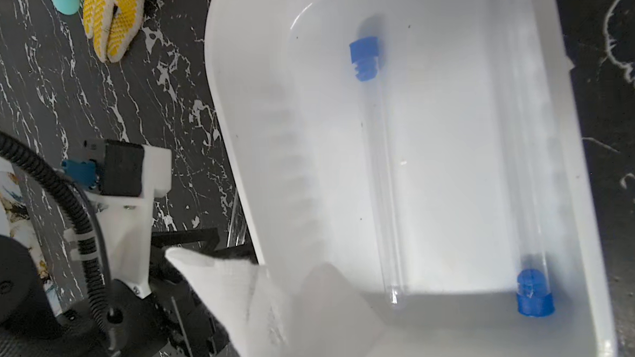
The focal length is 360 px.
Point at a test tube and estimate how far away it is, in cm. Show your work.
Position in the image: (367, 46)
Edge pixels: (363, 38), (400, 307)
Span in pixels = √((400 - 363)² + (307 - 38)²) = 272 px
Actual span ≈ 16.6 cm
Depth = focal length × actual span / span in pixels = 360 × 16.6 / 272 = 22.0 cm
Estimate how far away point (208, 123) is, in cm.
32.5
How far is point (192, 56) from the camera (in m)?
0.317
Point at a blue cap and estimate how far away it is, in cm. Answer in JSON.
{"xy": [536, 306], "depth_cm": 18.8}
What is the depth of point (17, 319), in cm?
13.9
